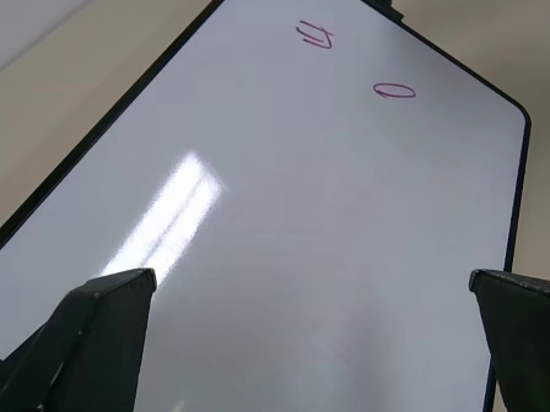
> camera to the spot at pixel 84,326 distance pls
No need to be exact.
About 67 mm.
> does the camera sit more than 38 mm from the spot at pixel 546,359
Yes.
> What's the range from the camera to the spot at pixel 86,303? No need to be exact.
About 72 mm.
